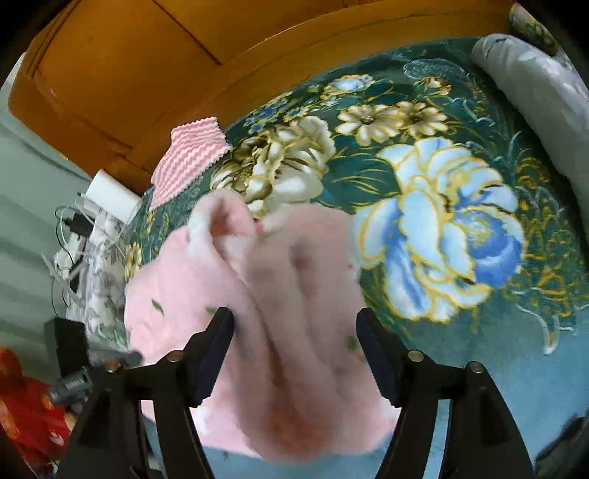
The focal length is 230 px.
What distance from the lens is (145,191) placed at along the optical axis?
0.436 meters

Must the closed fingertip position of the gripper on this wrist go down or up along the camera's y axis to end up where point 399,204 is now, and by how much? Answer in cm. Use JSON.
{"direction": "up", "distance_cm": 8.9}

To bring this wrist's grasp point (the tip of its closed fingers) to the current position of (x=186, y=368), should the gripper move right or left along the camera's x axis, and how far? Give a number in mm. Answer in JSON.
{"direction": "left", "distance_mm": 41}

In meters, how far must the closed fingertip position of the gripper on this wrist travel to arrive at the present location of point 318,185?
0.181

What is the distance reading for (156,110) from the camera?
29.6cm

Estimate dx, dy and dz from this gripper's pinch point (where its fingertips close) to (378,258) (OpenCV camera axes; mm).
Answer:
(83, -33, 82)

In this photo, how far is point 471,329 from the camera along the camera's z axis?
5.83 inches

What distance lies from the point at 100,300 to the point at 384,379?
18.92 inches

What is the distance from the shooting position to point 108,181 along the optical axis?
33.5cm

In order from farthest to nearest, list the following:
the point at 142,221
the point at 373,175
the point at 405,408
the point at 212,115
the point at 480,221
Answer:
the point at 142,221
the point at 212,115
the point at 373,175
the point at 480,221
the point at 405,408

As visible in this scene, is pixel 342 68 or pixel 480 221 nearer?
pixel 480 221

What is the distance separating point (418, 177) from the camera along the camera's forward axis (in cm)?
21.1

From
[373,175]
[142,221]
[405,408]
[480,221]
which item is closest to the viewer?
[405,408]

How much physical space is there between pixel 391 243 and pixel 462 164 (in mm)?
134

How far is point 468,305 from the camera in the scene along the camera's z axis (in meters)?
0.156

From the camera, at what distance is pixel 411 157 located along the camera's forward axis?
218 millimetres

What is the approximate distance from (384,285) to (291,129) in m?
0.257

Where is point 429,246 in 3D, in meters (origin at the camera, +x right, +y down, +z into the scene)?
(0.132, -0.008, 0.191)

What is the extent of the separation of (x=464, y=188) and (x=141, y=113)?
0.512m

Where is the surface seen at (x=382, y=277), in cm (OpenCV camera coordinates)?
(8.6, 2.2, 20.4)

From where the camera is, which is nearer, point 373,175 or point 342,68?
point 373,175

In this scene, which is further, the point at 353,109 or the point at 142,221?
the point at 142,221

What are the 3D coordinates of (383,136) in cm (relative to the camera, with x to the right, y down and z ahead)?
(11.4, -15.0, 24.2)

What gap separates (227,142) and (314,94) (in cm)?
17.7

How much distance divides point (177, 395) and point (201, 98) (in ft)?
1.411

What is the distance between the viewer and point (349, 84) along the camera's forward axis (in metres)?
0.289

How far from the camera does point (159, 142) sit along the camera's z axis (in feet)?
1.166
